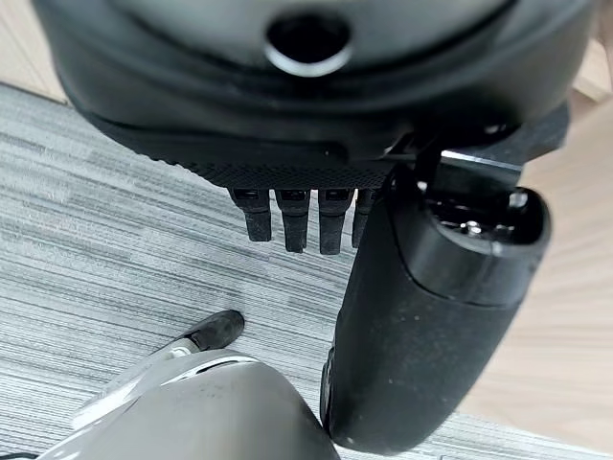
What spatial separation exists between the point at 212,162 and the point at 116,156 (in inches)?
25.58

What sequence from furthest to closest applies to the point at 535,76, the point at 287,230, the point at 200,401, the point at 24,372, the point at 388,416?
1. the point at 24,372
2. the point at 287,230
3. the point at 200,401
4. the point at 388,416
5. the point at 535,76

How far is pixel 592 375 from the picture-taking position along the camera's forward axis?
331mm

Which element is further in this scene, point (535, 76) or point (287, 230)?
point (287, 230)

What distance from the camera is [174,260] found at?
1.863 feet

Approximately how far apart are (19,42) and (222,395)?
2.204 feet

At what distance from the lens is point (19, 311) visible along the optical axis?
49.2cm

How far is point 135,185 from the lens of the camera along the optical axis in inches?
22.65

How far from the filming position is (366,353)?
66mm

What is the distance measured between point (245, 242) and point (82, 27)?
1.918ft

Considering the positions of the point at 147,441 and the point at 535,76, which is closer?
the point at 535,76

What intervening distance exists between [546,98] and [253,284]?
58.8 cm

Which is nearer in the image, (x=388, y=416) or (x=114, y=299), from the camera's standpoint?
(x=388, y=416)

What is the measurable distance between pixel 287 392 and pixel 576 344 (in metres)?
0.41

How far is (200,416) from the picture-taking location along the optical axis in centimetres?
8.6

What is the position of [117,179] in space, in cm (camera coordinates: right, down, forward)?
(-39.5, -12.0, 56.9)

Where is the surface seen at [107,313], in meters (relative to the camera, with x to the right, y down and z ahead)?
(-0.382, 0.132, 0.525)

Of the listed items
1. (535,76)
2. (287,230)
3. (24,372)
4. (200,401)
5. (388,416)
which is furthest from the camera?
(24,372)

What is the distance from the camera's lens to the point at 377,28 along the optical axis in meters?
0.04

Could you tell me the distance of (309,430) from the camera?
90 millimetres

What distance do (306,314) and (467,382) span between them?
573 mm

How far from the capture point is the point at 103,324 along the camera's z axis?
52.0 centimetres

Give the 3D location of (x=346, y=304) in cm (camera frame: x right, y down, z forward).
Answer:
(0.7, 1.6, 7.4)
